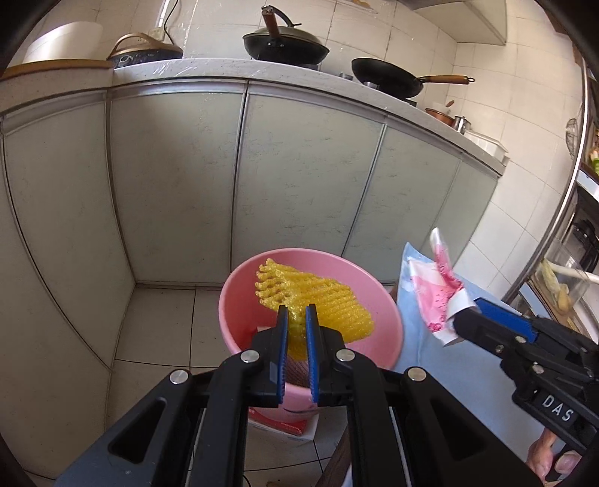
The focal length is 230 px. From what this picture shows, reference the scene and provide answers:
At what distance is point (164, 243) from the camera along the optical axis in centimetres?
65.4

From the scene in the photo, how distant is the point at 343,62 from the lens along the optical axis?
2.749 ft

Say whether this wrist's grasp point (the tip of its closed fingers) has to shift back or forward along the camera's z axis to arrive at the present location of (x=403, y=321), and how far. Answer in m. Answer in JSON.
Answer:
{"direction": "forward", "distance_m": 0.148}

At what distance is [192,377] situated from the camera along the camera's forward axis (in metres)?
0.07

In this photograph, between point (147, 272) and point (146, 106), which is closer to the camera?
point (146, 106)

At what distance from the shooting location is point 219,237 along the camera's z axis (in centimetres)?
69.0

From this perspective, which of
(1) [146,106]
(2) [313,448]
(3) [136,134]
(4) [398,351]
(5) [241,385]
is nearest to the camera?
(5) [241,385]

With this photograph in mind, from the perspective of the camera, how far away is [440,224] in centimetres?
87.0

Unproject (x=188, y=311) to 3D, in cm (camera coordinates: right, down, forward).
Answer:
(-39.2, 20.4, 74.6)

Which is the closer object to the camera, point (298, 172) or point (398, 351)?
point (398, 351)

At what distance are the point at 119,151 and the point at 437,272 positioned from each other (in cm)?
71.4

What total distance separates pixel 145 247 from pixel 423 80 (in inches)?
45.80

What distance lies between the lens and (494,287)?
0.84 metres

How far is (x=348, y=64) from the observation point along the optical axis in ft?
2.78

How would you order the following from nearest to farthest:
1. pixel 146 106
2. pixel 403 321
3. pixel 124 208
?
pixel 403 321
pixel 146 106
pixel 124 208

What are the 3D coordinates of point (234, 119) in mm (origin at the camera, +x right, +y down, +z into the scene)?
(-157, -333, 484)

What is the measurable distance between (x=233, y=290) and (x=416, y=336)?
23.9 cm

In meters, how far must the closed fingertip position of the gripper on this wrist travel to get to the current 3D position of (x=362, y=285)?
0.22

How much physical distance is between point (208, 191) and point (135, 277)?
1.502ft

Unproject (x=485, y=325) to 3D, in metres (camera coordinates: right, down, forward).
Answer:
(0.110, 0.042, 0.098)

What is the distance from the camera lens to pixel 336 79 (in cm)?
45.2

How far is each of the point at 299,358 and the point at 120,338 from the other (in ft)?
2.58

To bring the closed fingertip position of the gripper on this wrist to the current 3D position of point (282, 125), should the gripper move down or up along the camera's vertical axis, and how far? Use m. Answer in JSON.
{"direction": "up", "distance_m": 0.363}

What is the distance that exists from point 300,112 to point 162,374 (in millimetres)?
833

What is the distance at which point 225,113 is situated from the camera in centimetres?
46.9

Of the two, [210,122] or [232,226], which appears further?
[232,226]

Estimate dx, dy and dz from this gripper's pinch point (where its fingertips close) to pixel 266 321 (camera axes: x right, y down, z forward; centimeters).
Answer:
(-5.2, 7.7, 24.0)
